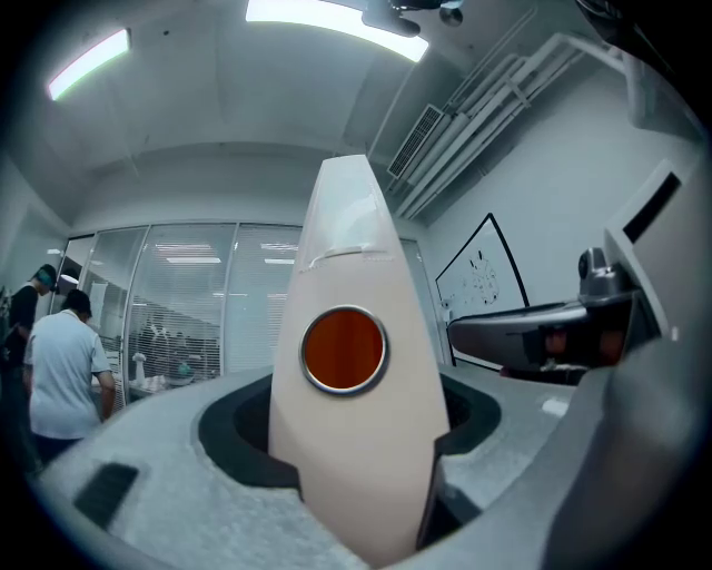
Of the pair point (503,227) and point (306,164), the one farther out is point (306,164).
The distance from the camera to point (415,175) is 1.75 metres.
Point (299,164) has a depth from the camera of 1.99 metres.
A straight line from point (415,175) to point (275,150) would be 1.86 metres long.
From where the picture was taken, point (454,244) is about 1.94 metres away.
